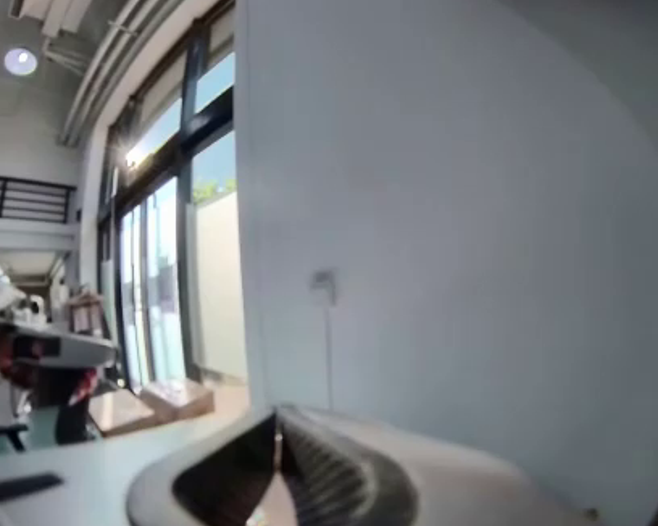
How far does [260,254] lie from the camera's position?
945mm

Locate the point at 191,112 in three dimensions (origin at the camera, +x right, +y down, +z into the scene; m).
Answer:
(-1.176, -1.427, 1.829)

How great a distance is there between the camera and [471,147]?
2.197ft

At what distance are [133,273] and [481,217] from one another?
2.851 metres

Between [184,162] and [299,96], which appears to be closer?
[299,96]

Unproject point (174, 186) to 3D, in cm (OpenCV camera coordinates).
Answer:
(-129.7, -70.5, 180.8)

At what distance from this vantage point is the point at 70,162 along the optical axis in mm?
3106

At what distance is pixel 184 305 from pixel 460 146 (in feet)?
5.904

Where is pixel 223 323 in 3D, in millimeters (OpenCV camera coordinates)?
(-676, 390, 1436)

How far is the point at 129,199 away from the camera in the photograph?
6.982ft

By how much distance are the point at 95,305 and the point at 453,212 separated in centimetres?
357.2

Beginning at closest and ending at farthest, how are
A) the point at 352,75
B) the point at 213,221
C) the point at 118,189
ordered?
the point at 352,75 < the point at 213,221 < the point at 118,189

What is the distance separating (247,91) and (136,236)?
2.004 m

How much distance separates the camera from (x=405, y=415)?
663 millimetres

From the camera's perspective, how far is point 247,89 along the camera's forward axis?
1.068m

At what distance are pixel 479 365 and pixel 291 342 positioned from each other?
60.9 centimetres

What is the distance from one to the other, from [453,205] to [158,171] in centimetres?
233.1

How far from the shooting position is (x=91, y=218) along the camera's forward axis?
8.857 ft

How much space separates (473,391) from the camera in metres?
0.602

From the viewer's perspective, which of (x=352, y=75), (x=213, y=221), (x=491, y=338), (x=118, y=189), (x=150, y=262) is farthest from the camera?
(x=118, y=189)

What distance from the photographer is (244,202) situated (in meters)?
0.995

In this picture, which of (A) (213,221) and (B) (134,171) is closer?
(A) (213,221)

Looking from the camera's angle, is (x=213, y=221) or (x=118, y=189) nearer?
(x=213, y=221)
